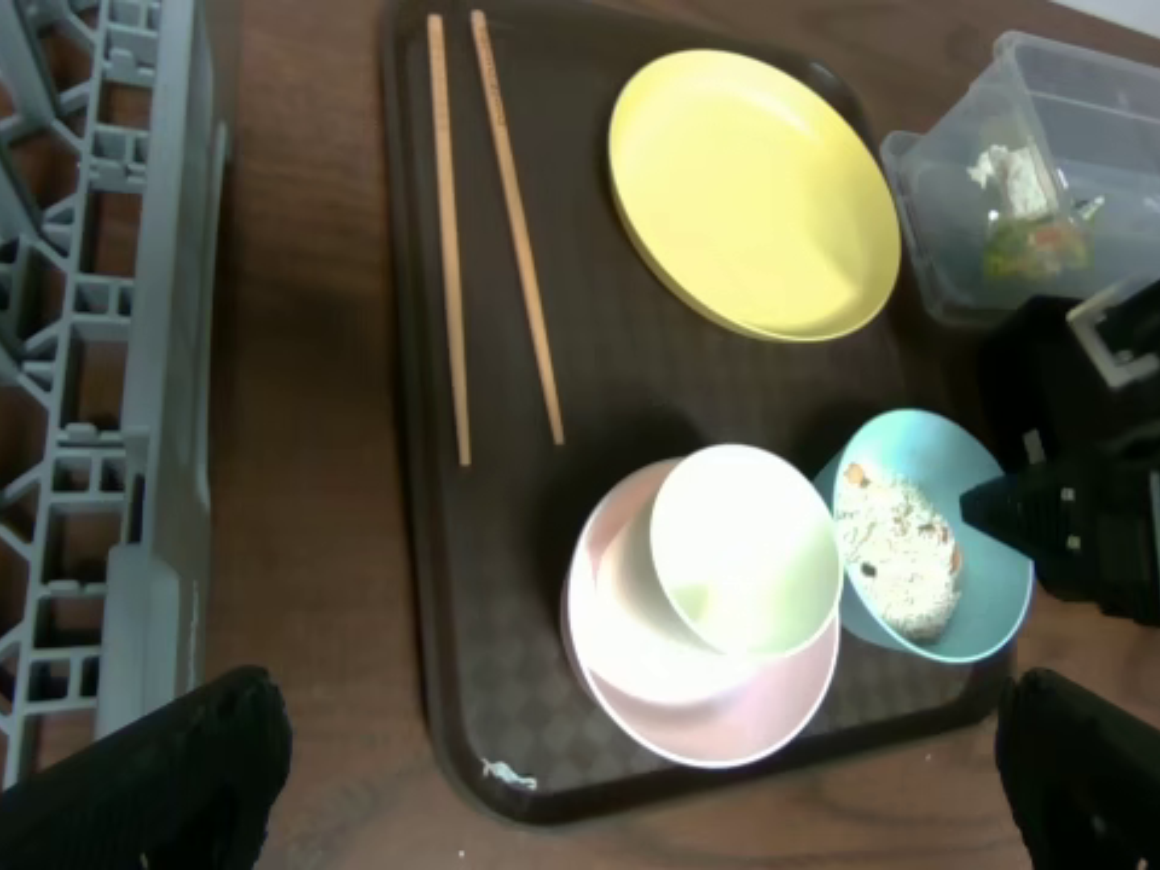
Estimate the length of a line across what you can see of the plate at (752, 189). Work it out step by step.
Actual span: about 18.6 cm
Edge pixels: (631, 79), (872, 320)
Apparent span = sqrt((872 - 631)^2 + (320 - 79)^2) = 341 px
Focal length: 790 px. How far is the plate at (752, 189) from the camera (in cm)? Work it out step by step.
Depth = focal length * actual span / apparent span = 790 * 18.6 / 341 = 43.1 cm
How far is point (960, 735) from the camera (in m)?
0.396
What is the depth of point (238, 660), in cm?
27.9
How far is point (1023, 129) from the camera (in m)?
0.423
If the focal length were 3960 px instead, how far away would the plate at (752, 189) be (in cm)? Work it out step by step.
Depth = focal length * actual span / apparent span = 3960 * 18.6 / 341 = 216.0 cm
